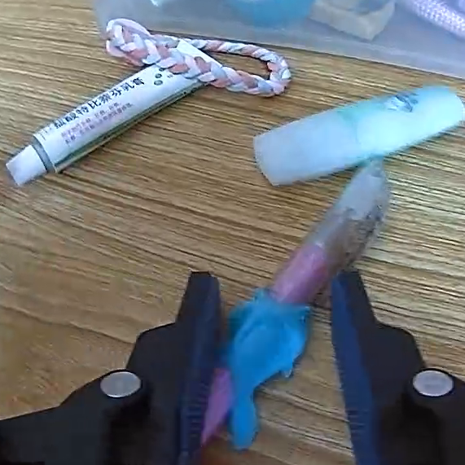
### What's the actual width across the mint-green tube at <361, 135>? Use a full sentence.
The physical width of the mint-green tube at <361, 135> comes out to 20 mm.

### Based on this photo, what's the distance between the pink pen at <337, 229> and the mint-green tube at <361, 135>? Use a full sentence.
The distance from the pink pen at <337, 229> to the mint-green tube at <361, 135> is 34 mm.

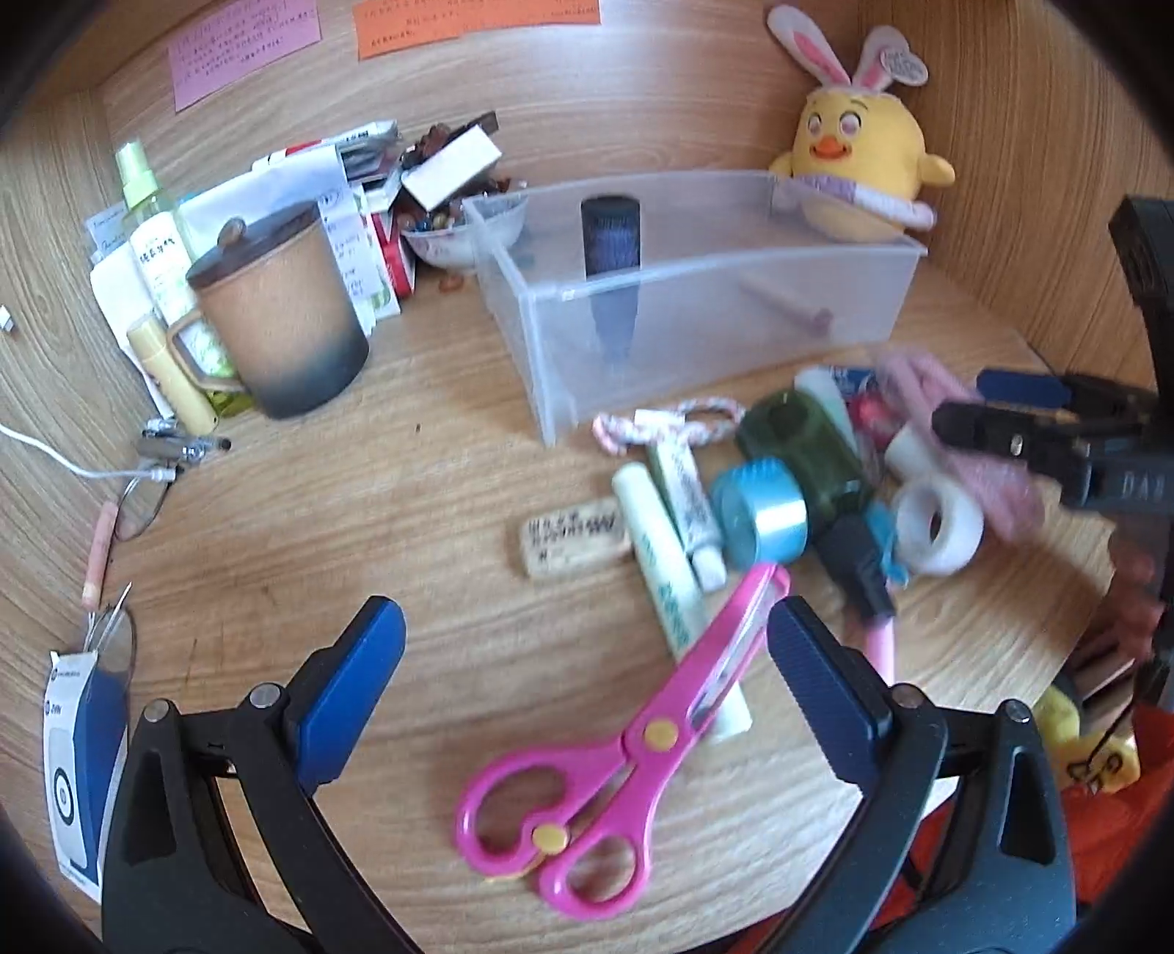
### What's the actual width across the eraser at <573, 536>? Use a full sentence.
The physical width of the eraser at <573, 536> comes out to 25 mm.

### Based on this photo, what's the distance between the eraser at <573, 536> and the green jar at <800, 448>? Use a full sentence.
The distance from the eraser at <573, 536> to the green jar at <800, 448> is 90 mm.

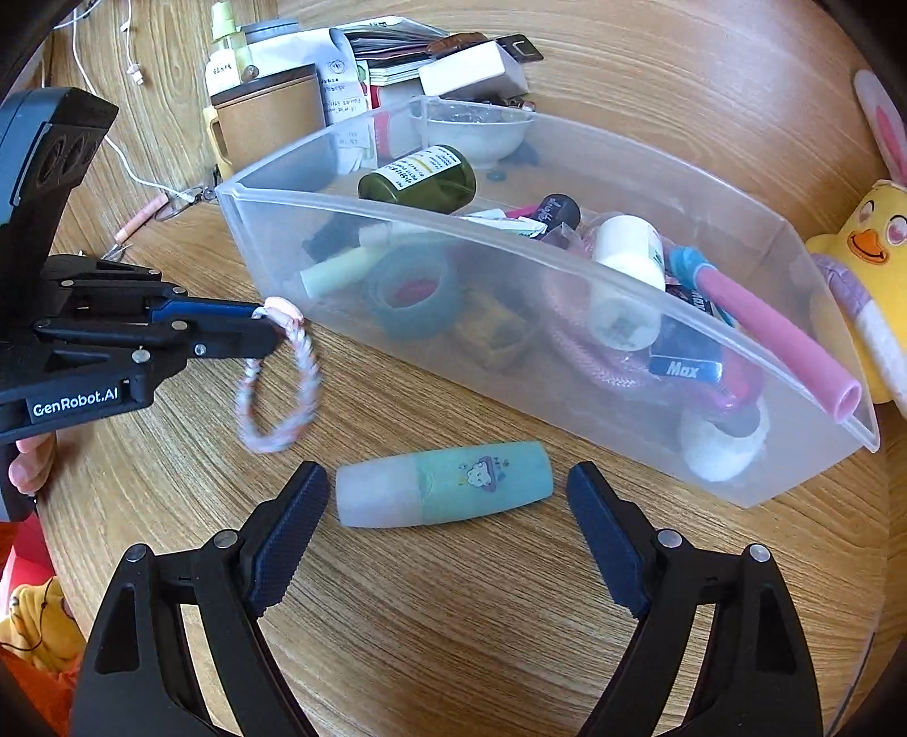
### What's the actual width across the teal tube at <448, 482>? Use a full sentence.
The physical width of the teal tube at <448, 482> comes out to 24 mm.

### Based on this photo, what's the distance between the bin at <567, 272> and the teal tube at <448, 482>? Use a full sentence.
The distance from the bin at <567, 272> to the teal tube at <448, 482> is 70 mm.

